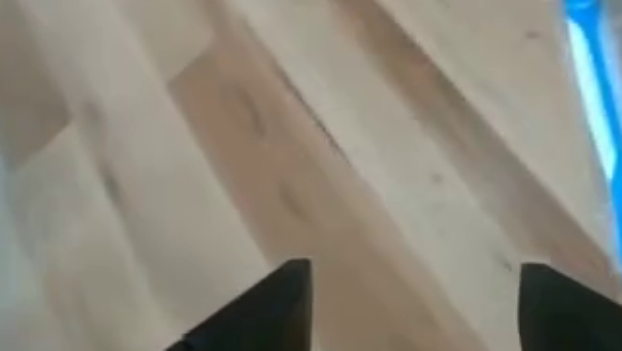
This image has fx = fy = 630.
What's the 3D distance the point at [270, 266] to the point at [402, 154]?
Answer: About 2.4 inches, straight-line.
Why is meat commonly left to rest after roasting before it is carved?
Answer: Resting helps the meat retain more of its juices when it is cut.
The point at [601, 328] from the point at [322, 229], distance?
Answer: About 5.7 inches, straight-line.
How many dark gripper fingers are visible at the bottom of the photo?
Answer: Two gripper fingers.
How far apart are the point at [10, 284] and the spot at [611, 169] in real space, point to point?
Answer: About 9.4 inches.
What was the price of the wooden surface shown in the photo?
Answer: The photo cannot show that.
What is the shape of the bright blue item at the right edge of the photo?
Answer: The visible part is long and narrow, like a strip.
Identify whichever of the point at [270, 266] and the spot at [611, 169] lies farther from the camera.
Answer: The point at [270, 266].
